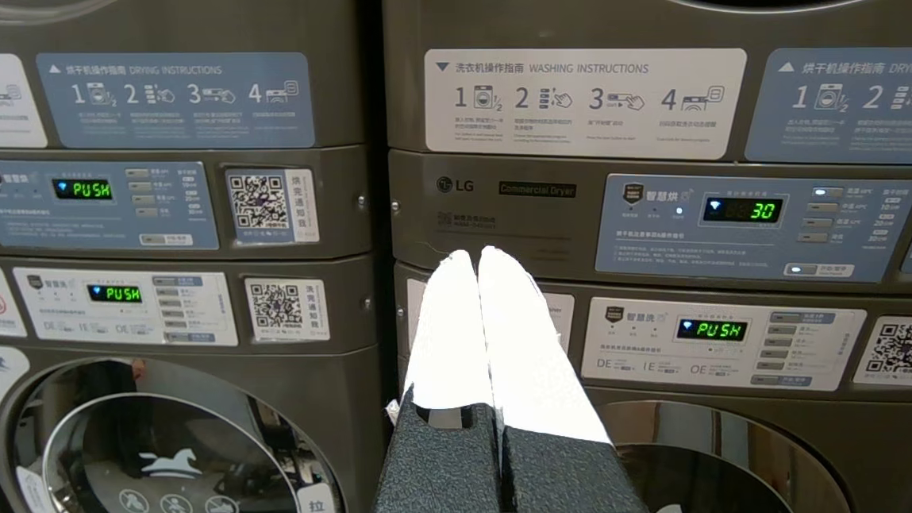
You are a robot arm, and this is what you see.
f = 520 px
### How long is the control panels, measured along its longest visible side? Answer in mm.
290 millimetres

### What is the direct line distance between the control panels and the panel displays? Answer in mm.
729 millimetres

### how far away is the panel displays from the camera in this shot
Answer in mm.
590 millimetres

